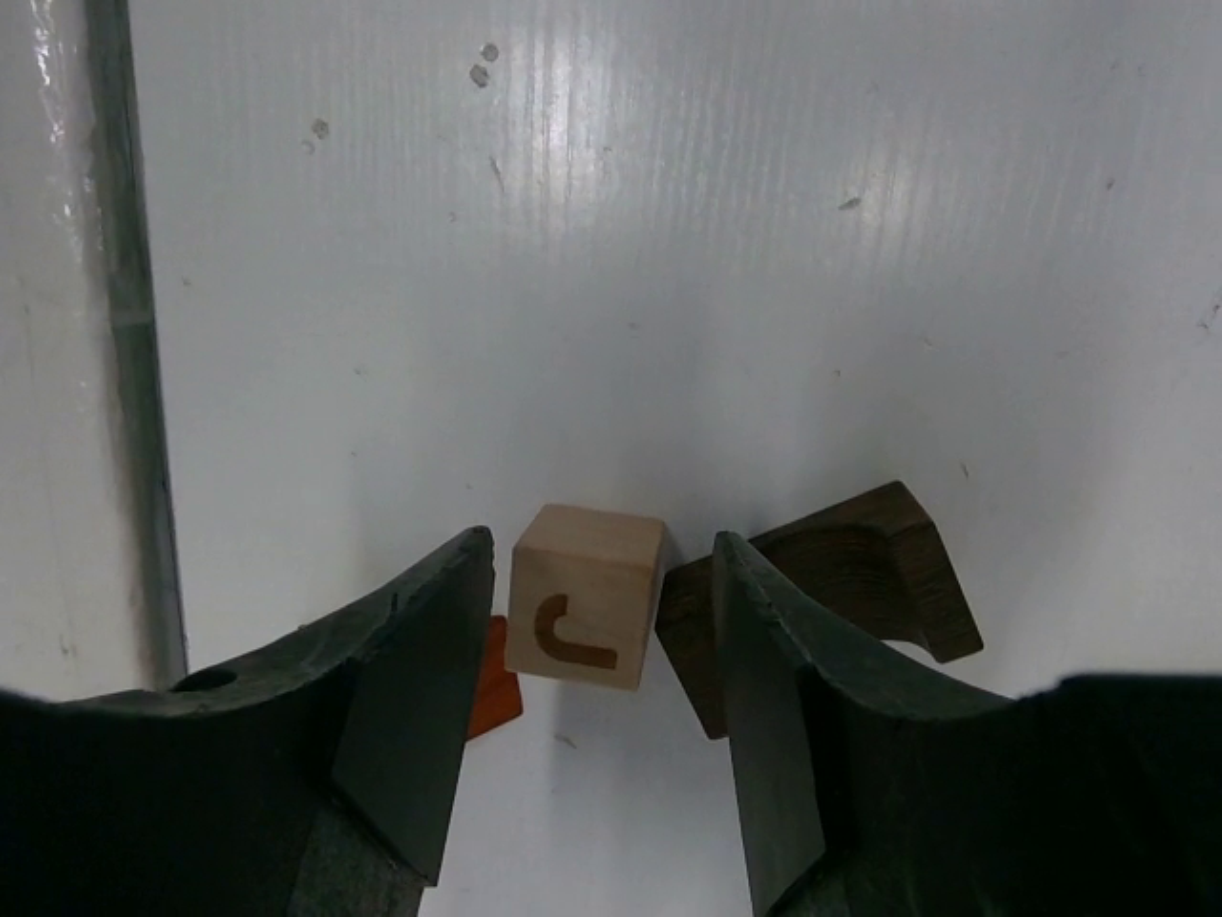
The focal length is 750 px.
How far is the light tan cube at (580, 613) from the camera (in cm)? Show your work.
Real size ≈ 3.9 cm
Edge pixels: (569, 681), (597, 510)
Size in the image = √((597 - 569)² + (681 - 510)²) = 173 px
Distance = focal length × real size / size in the image = 750 × 3.9 / 173 = 16.9 cm
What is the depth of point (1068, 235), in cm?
15.3
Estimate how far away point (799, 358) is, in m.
0.166
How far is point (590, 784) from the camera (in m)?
0.200
